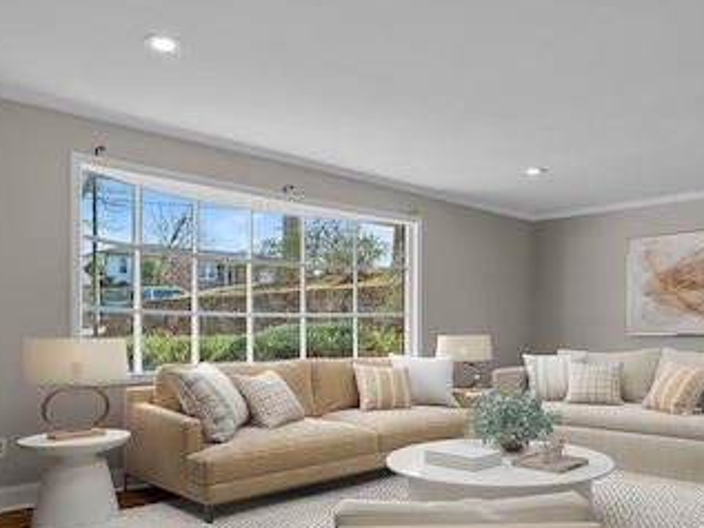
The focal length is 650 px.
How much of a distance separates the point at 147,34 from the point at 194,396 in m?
1.91

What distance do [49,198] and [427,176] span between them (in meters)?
3.19

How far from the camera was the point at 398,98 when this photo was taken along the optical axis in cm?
400

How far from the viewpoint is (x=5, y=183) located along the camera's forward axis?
3.89 m

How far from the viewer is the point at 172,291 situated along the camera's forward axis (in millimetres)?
4820

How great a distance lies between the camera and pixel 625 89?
12.6ft

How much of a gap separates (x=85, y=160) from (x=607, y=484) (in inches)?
156

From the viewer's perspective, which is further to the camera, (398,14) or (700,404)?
(700,404)

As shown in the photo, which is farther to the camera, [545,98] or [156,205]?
[156,205]

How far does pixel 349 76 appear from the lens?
3.67 metres

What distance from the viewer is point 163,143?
4.64m

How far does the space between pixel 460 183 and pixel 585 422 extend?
8.29 ft

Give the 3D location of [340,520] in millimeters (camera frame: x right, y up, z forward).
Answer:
(-25, -572, 1390)

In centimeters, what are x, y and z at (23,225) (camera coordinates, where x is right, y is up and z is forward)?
(-195, 21, 394)

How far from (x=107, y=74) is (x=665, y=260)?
214 inches

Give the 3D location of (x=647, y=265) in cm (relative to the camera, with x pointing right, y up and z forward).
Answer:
(304, -3, 670)

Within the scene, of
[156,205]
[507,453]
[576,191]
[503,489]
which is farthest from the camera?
[576,191]

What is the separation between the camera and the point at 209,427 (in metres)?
3.68

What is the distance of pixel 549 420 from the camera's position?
3.32 metres

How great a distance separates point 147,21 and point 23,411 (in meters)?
2.34

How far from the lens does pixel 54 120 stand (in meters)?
4.13

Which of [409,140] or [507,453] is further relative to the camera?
[409,140]

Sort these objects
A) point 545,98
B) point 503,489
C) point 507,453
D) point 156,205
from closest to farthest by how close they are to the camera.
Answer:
point 503,489 → point 507,453 → point 545,98 → point 156,205
